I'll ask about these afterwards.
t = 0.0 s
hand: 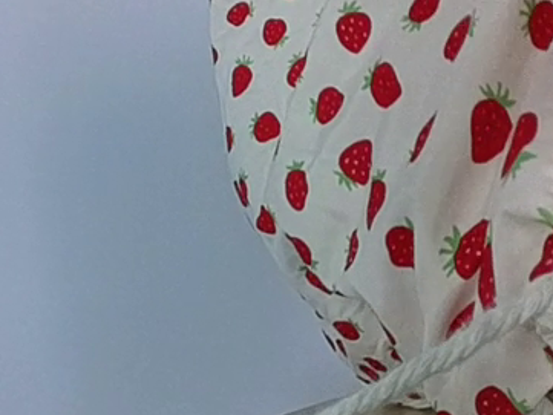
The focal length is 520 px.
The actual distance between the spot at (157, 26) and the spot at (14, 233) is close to 30.0 centimeters.
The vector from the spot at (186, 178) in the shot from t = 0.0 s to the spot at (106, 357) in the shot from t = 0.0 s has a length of 21.4 centimeters.
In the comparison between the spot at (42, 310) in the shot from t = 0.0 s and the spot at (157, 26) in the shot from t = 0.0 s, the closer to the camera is the spot at (42, 310) in the shot from t = 0.0 s.
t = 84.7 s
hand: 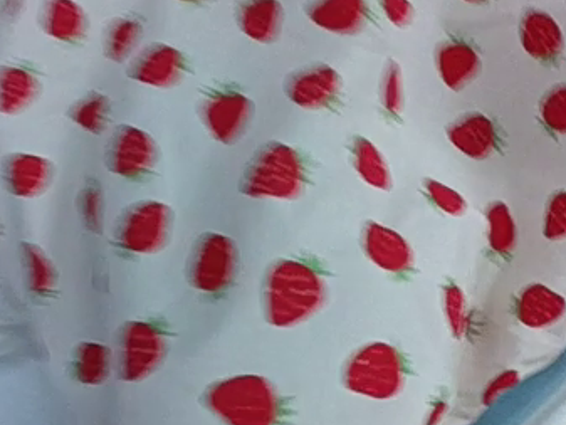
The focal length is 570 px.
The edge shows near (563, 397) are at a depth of 20.8 centimeters.
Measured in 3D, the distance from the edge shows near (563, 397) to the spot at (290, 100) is 16.0 centimeters.
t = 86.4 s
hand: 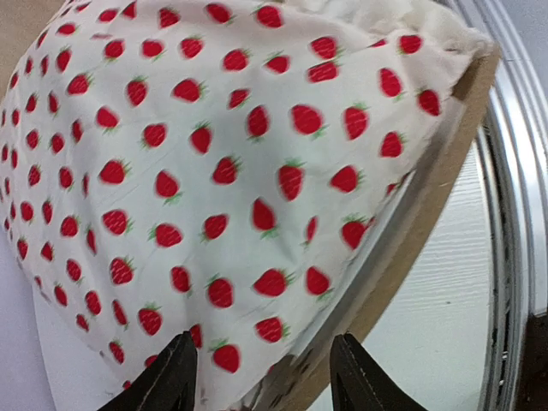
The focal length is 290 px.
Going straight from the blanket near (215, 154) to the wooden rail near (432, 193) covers 12.9 centimeters.
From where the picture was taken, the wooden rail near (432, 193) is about 14.0 centimeters away.
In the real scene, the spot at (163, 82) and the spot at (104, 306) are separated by 16.7 centimeters, point to point.
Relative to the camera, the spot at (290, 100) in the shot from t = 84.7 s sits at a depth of 18.9 centimeters.
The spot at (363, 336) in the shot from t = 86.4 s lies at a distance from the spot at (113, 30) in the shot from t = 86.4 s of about 28.0 centimeters.
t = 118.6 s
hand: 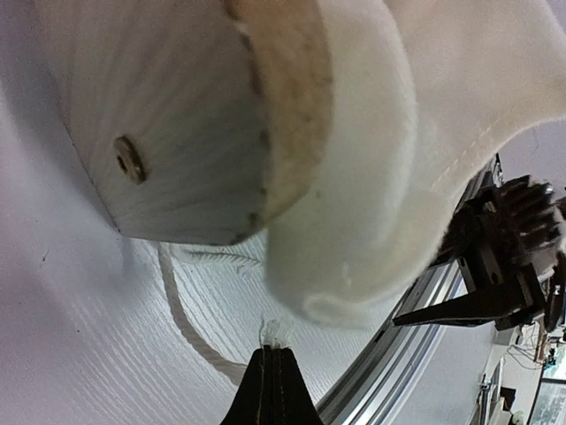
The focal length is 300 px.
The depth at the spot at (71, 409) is 11.5 centimeters.
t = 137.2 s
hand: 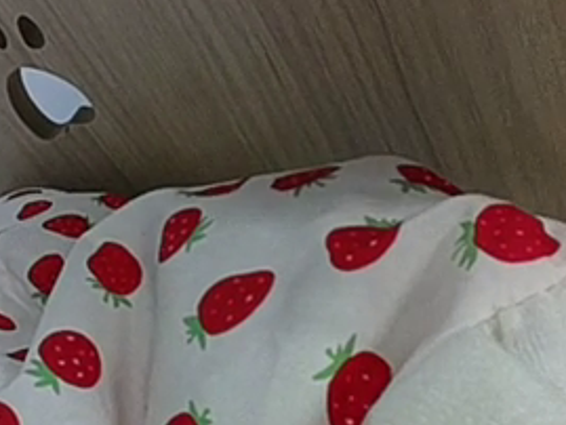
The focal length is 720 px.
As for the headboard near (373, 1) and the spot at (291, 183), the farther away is the headboard near (373, 1).
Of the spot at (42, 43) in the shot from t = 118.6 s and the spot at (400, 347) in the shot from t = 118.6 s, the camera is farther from the spot at (400, 347) in the shot from t = 118.6 s.
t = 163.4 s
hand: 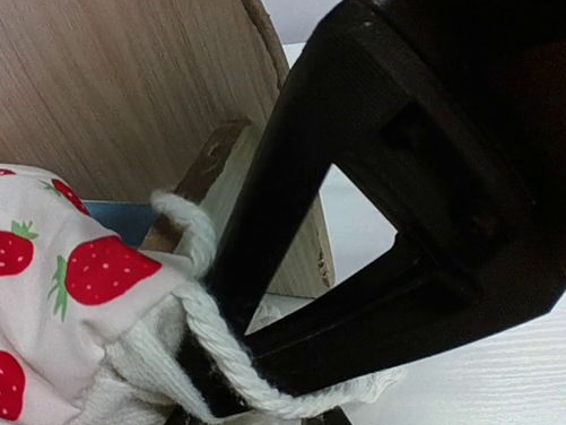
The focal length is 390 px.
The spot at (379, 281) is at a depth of 8.9 centimeters.
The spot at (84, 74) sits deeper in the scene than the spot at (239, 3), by 3.7 centimeters.
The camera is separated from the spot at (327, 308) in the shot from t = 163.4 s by 8.7 centimeters.
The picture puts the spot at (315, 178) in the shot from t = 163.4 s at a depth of 6.0 centimeters.
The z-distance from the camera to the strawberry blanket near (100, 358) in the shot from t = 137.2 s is 15.7 centimeters.
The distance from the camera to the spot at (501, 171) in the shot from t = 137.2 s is 25.1 centimeters.
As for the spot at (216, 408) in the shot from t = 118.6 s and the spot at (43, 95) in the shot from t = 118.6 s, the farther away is the spot at (216, 408) in the shot from t = 118.6 s.
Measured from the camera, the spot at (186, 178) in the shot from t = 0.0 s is 57.1 centimeters away.
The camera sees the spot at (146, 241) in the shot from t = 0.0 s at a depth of 54.9 centimeters.
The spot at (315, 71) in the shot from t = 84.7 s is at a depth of 19.2 centimeters.
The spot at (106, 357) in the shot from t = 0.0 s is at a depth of 51.6 centimeters.
